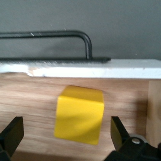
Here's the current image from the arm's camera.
* **breadth of the yellow block near x=79, y=115:** 4.9 cm
* **the yellow block near x=79, y=115 depth value:** 15.7 cm
